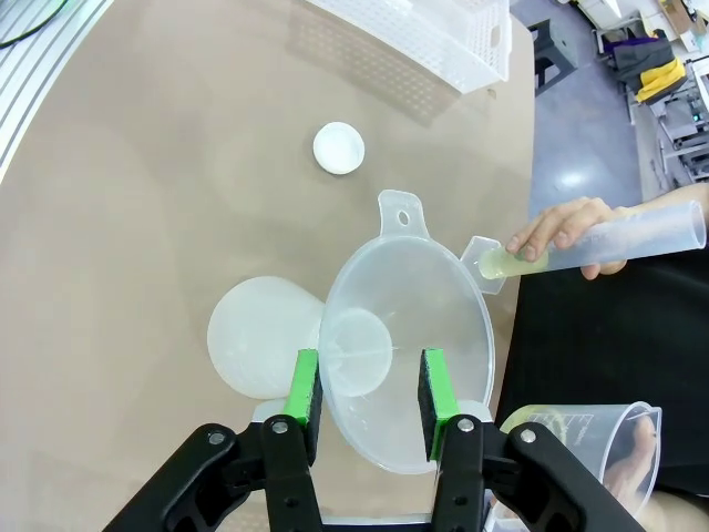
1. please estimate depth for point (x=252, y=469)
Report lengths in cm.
About 9.8 cm.
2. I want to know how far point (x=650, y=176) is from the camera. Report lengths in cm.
About 310.6 cm.
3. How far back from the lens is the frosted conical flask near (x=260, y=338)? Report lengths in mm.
About 343 mm.
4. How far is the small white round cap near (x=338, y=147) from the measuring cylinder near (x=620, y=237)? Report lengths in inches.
About 11.1 in.
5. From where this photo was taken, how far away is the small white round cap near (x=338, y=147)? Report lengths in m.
About 0.393 m.
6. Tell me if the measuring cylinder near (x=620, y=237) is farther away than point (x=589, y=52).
No.
